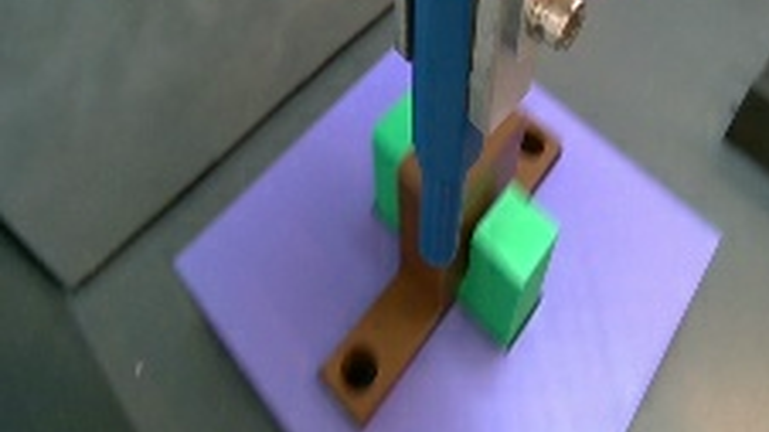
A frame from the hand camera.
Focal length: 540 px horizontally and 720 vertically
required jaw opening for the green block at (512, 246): 3.5 centimeters
